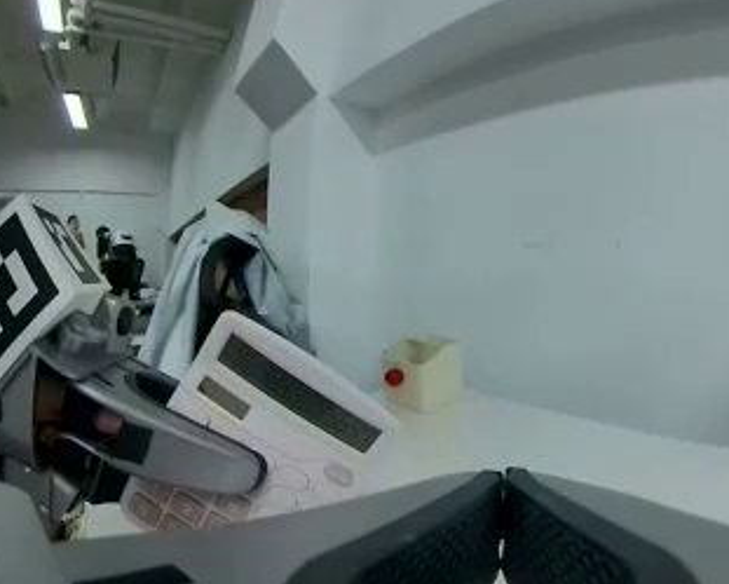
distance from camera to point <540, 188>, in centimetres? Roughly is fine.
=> 61 cm or so.
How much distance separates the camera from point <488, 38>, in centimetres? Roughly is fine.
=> About 62 cm from the camera.
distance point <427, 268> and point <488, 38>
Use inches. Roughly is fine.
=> ~22 in
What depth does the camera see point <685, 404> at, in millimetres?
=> The depth is 382 mm.
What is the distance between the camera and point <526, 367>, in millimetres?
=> Looks like 653 mm.
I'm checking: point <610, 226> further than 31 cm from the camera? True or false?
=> true
